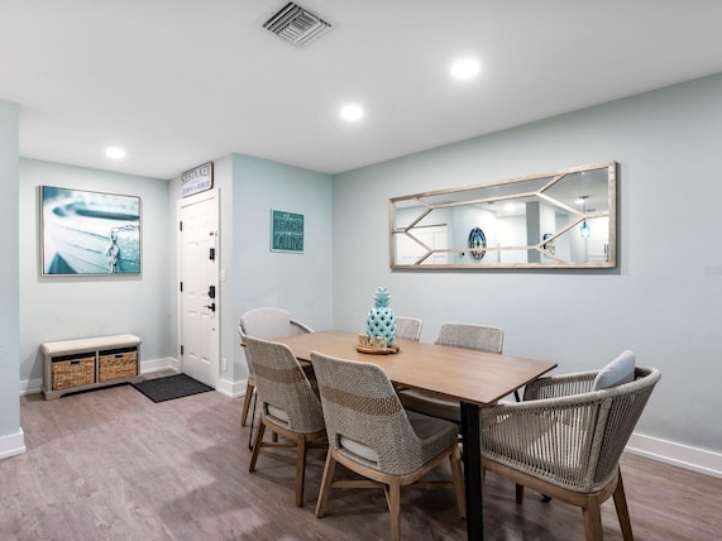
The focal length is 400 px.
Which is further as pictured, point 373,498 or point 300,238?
point 300,238

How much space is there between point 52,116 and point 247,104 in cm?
154

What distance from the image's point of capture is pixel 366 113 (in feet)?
9.86

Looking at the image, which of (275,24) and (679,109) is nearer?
(275,24)

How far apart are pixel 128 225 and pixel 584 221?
473 centimetres

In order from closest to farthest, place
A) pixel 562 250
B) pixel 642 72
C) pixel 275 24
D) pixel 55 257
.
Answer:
pixel 275 24
pixel 642 72
pixel 562 250
pixel 55 257

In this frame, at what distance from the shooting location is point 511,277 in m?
3.32

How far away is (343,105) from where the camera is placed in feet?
9.40

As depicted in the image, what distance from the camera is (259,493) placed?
2214 millimetres

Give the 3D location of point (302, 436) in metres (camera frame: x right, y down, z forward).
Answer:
(-0.31, 0.89, 2.10)

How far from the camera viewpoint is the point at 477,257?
352cm

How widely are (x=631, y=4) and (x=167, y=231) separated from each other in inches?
195

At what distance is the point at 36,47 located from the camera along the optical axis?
204cm

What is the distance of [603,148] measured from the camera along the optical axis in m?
2.87

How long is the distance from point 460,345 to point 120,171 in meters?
4.28

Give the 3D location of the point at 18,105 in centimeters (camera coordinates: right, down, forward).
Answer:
(-240, -116, 270)

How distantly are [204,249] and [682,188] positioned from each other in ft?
13.6

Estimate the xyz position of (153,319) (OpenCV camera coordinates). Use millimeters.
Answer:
(-2617, 613, 4913)

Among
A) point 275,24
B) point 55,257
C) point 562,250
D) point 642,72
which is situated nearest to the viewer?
point 275,24

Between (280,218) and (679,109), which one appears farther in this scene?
(280,218)

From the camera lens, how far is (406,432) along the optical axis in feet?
5.42

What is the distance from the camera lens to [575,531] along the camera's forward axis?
1.95 meters

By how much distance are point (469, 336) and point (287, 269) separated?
7.59 feet
